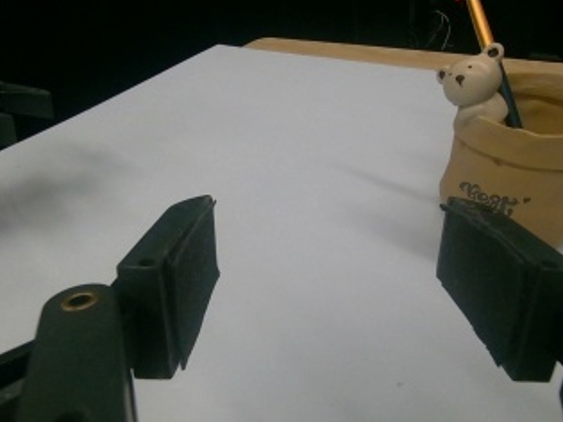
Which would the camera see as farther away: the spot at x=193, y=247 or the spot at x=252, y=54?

the spot at x=252, y=54

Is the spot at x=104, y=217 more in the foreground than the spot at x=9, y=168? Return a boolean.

true

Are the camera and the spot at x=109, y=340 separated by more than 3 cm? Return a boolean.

true

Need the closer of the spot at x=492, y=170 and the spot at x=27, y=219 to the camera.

the spot at x=492, y=170

